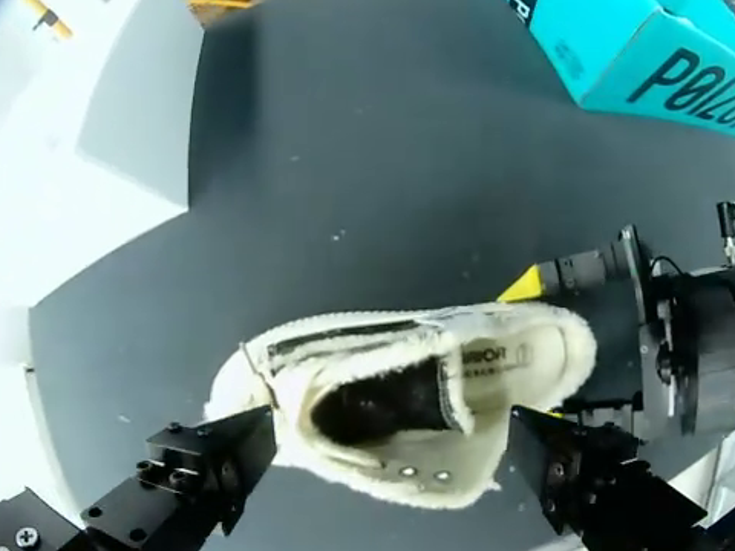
1. Depth comparison between the surface at x=558, y=473 and the surface at x=581, y=193: which is farther?
The surface at x=581, y=193
2. which is nearer, the surface at x=253, y=458 or the surface at x=394, y=95
The surface at x=253, y=458
3. In this image, which is closer: the surface at x=193, y=372 or the surface at x=409, y=531?
The surface at x=409, y=531
4. Report the depth value at the surface at x=660, y=250.
Roughly 21.3 centimeters
